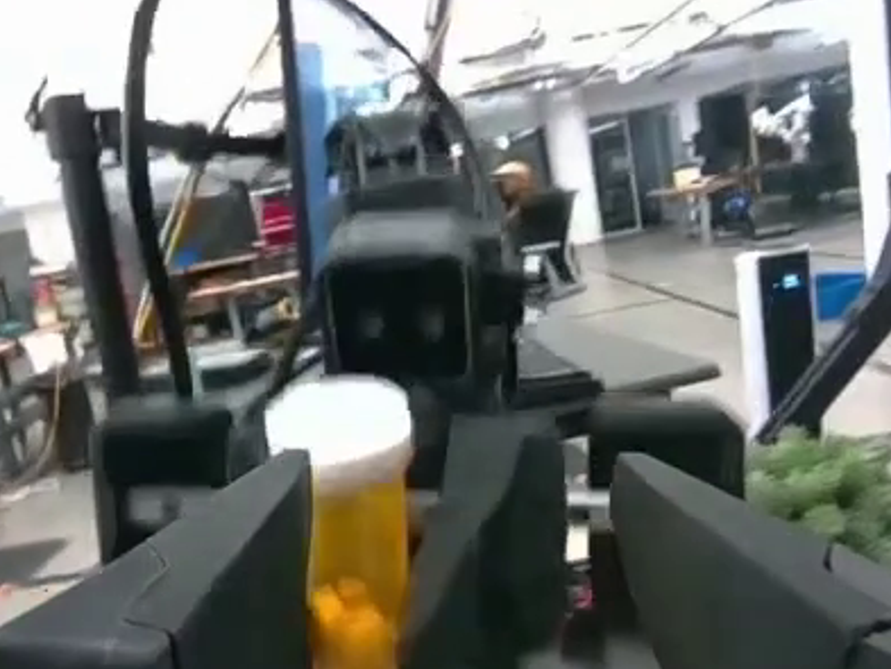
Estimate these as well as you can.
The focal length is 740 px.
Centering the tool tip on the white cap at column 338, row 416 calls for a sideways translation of two centimetres left.
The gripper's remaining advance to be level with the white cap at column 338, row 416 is three centimetres.
